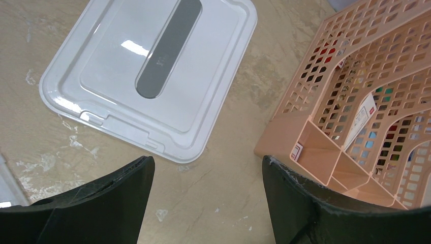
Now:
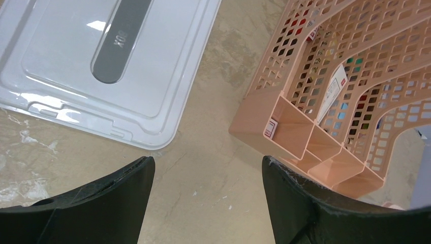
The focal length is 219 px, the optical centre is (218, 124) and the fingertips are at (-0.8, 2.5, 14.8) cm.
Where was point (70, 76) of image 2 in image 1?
[117, 90]
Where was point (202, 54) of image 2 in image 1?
[234, 76]
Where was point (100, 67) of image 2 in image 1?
[143, 83]
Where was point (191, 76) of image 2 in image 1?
[223, 96]
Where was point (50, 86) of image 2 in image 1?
[100, 97]
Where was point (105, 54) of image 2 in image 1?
[148, 72]
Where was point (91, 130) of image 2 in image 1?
[129, 140]
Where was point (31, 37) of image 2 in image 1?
[90, 56]
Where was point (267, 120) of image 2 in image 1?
[294, 143]
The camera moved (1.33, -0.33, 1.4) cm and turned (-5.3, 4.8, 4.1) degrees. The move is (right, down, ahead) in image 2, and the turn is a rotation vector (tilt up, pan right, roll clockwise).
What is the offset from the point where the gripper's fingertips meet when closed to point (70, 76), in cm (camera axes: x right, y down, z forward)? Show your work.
In image 1: (117, 90)
Lens distortion: small
Without the rotation = (117, 90) rotated by (5.3, -4.8, -4.1) degrees = (89, 75)
Shift in x = 89 - 70 = 19 px
Pixels from centre = 89 - 218 = -129 px
Depth = (focal length × move right - pixels from centre × move ahead) / shift = (219 × 1.33 - (-129) × 1.4) / 19 = (291.27 - (-180.6)) / 19 = 471.87 / 19 = 24.8 cm
Right of the camera ≈ -17.0 cm
Down from the camera ≈ -5.5 cm
Offset = (right, down, depth) - fingertips = (-17.0, -5.5, 24.8) - (-0.8, 2.5, 14.8) = (-16.2, -8.0, 10.0) cm
Between the fingers? no
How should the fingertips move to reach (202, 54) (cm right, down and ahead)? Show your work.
In image 1: (234, 76)
Lens distortion: small, but the parallax is too slight for a reliable depth
Estimated depth ≈ 32.8 cm
Right of the camera = (x - centre x) × depth / focal length = (202 - 218) × 32.8 / 219 = -2.4 cm
Down from the camera = (y - centre y) × depth / focal length = (54 - 124) × 32.8 / 219 = -10.5 cm
Offset = (right, down, depth) - fingertips = (-2.4, -10.5, 32.8) - (-0.8, 2.5, 14.8) = (-1.6, -13.0, 18.0) cm
Between the fingers? no
